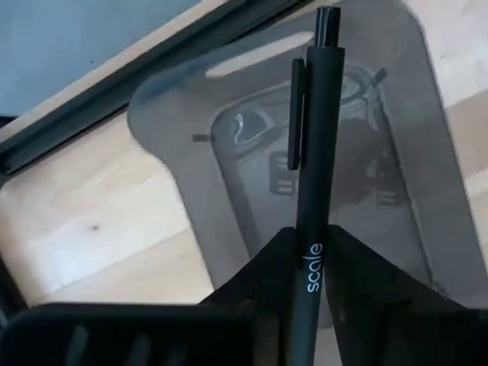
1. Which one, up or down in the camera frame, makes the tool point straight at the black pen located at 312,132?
up
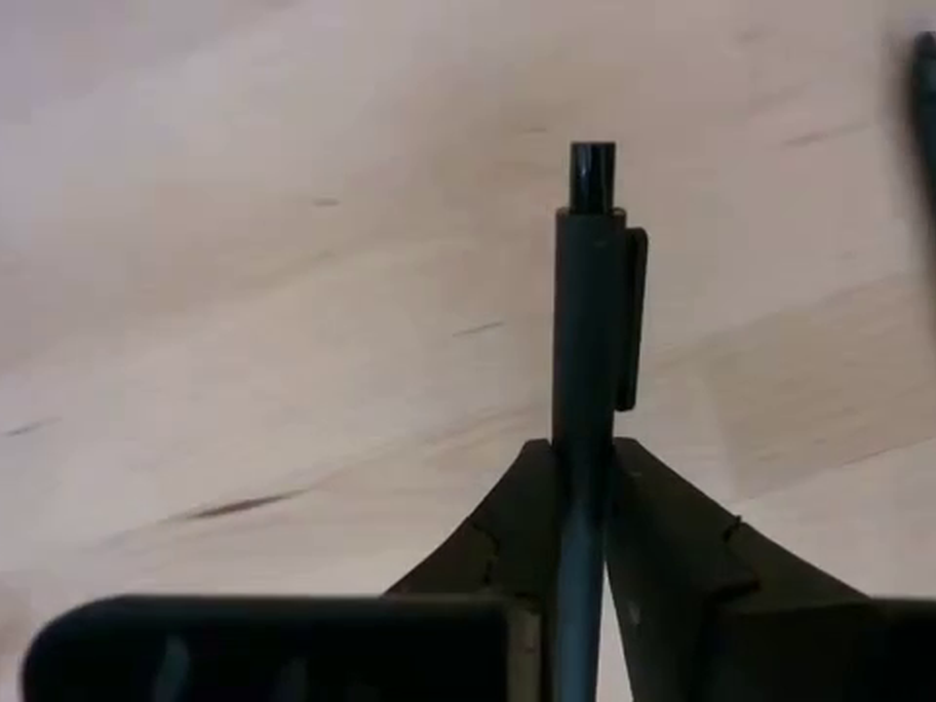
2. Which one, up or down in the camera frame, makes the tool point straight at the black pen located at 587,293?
up
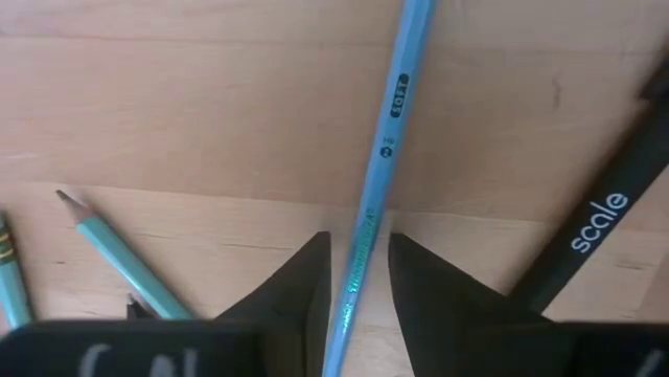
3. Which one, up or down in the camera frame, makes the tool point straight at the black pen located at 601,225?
up
